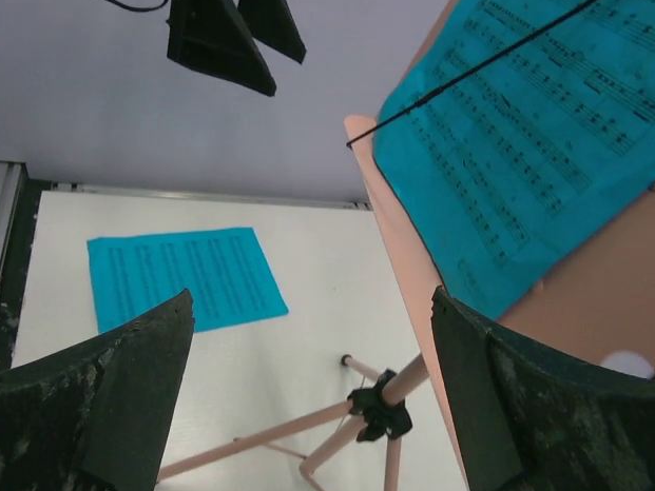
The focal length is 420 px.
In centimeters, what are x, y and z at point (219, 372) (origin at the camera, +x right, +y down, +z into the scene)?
(-16.2, 19.1, 61.8)

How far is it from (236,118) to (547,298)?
711 mm

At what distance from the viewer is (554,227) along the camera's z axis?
0.190 metres

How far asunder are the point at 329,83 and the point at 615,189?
27.20 inches

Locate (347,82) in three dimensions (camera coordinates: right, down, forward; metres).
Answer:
(0.039, -0.313, 0.798)

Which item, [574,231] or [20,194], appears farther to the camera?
[20,194]

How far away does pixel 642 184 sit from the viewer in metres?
0.161

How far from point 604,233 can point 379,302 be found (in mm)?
665

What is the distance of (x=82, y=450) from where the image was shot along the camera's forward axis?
82 mm

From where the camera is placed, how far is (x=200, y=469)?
0.525 metres

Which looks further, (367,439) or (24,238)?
(24,238)

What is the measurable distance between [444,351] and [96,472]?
9.9 centimetres

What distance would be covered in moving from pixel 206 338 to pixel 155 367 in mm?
561

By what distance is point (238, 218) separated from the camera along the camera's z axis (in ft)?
2.765

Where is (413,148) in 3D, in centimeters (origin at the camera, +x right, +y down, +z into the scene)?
(6.2, -7.0, 29.8)

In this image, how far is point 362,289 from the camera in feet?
2.734

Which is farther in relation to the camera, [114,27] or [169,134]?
[169,134]

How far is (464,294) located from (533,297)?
4.1 centimetres

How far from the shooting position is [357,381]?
0.689 m

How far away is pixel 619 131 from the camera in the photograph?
175 millimetres

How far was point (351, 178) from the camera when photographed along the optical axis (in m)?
0.999

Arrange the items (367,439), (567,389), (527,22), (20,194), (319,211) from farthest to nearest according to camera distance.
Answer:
(319,211) > (20,194) > (367,439) > (527,22) > (567,389)

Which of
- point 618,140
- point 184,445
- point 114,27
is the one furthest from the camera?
point 114,27
